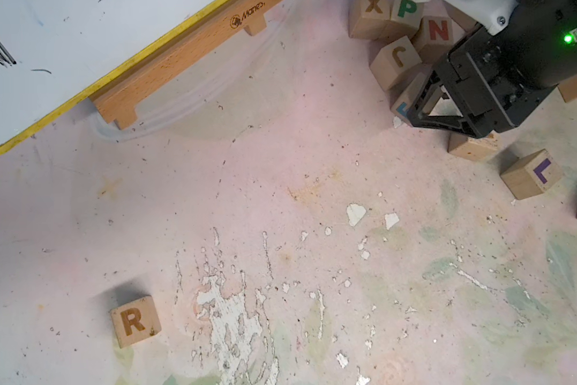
When shrinking the frame from the left edge only, which survives the crop longest, the wood block located at <136, 320> or the plain-faced block located at <397, 59>?
=> the plain-faced block
Which direction, left or right, is a sideways-moving arm going if it passes over the wood block located at <136, 320> before the plain-faced block located at <397, 59>?
=> right
